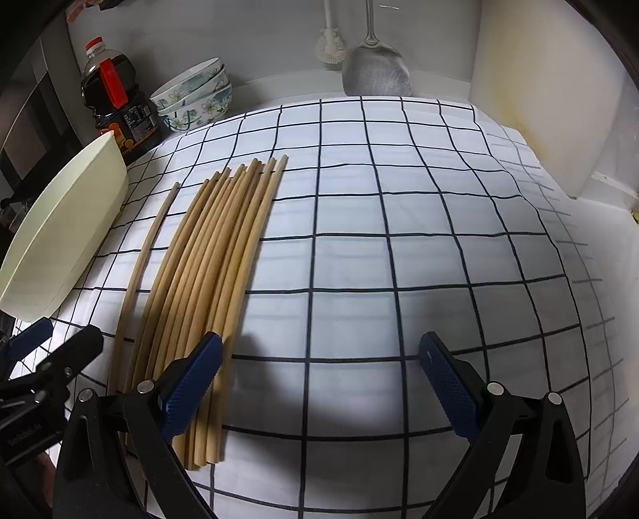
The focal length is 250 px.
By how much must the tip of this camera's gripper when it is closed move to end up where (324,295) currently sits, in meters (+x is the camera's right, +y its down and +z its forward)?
(0.001, -0.024, 0.005)

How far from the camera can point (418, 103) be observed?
219mm

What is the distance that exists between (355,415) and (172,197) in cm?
23.6

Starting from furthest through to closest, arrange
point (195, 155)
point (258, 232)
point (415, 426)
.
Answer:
point (195, 155) > point (258, 232) > point (415, 426)

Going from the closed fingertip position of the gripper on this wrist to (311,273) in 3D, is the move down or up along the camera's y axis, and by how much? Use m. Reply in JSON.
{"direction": "up", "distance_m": 0.036}

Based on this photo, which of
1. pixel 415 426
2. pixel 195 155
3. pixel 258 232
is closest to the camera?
pixel 415 426

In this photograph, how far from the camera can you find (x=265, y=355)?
0.388 ft

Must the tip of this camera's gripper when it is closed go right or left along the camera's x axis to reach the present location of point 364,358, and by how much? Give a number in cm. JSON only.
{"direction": "right", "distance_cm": 2.0}

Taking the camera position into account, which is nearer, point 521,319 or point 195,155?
point 521,319

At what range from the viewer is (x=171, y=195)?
20.1 cm

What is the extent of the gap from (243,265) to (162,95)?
27.6 centimetres

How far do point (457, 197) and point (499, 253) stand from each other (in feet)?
0.181

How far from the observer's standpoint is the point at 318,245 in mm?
152

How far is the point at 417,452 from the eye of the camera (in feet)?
0.276

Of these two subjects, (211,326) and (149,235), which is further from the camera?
(149,235)

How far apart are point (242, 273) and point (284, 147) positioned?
147 millimetres

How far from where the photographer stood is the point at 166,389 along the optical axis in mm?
64

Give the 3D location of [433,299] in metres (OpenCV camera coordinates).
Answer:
(0.063, 0.015, 0.126)

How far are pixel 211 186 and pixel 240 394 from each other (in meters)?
0.177

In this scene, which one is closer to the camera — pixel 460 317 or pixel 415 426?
pixel 415 426

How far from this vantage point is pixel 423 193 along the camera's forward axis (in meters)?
0.168

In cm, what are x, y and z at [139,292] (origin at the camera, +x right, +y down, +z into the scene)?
(-13.6, 1.5, 14.7)

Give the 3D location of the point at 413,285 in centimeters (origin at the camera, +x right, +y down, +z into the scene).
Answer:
(5.2, 0.8, 13.2)

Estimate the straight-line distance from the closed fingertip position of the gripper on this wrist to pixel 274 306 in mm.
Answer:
32

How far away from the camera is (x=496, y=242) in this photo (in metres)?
0.138

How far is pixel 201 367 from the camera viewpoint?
0.288 feet
